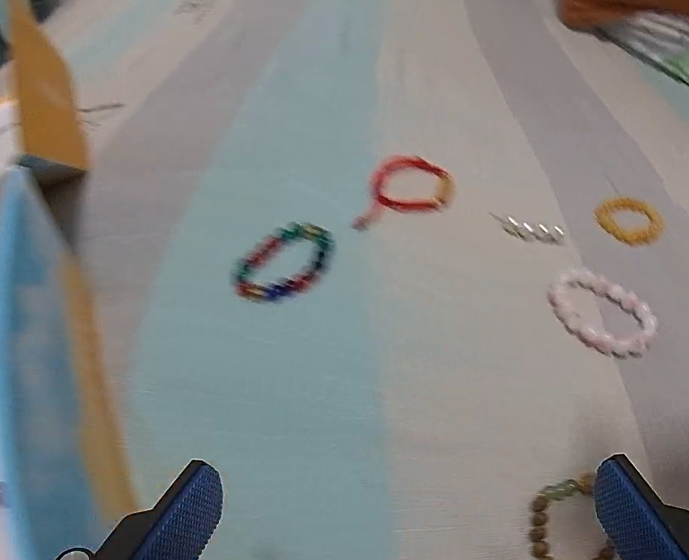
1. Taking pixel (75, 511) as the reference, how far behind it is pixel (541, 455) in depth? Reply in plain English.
It's 3.0 inches farther away.
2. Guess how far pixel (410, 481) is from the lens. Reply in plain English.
8.4 inches or so.
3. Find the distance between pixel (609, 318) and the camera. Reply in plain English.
Around 10.7 inches.
